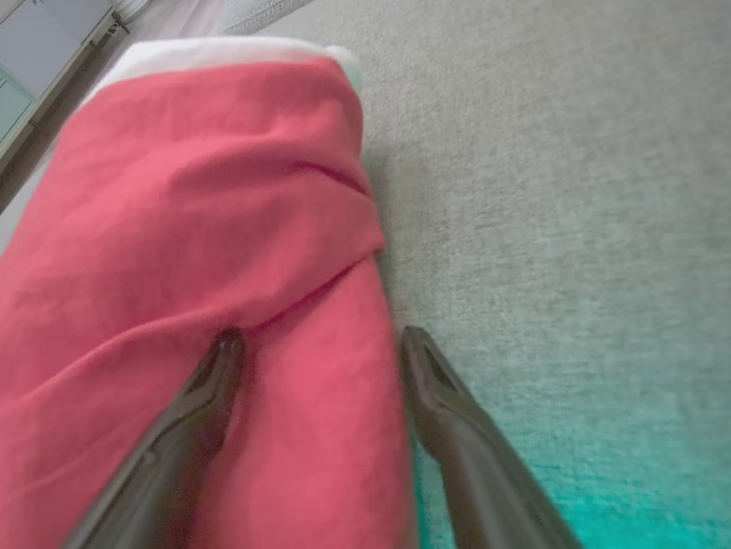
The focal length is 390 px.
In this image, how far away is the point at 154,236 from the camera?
0.291ft

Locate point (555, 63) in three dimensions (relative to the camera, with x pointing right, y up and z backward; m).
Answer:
(0.057, 0.064, -0.131)

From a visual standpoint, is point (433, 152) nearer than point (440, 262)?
No

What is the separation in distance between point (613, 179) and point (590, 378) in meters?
0.05

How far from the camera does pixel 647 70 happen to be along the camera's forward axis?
11.5 centimetres

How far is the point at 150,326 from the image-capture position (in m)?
0.09

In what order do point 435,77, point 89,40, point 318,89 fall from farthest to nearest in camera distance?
point 89,40
point 435,77
point 318,89

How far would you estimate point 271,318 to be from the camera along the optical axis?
4.01 inches

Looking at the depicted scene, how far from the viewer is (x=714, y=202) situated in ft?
0.30

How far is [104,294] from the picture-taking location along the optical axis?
86 mm

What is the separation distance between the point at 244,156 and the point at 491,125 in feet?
0.25

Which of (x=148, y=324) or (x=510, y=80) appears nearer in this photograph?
(x=148, y=324)

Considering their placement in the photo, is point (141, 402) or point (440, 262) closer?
point (141, 402)

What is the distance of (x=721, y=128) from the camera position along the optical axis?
0.324ft

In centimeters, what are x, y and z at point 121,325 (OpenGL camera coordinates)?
(-5.8, -1.2, -8.7)

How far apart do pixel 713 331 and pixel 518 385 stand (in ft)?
0.12

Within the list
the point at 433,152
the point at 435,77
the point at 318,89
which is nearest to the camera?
the point at 318,89

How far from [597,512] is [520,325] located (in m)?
0.04

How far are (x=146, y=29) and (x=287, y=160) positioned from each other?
294.0 centimetres

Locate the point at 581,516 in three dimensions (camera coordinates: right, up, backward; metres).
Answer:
(0.040, -0.044, -0.072)

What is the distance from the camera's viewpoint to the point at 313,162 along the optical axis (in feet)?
0.35

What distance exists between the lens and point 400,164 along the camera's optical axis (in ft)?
0.44

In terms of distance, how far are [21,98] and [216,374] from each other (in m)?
2.56
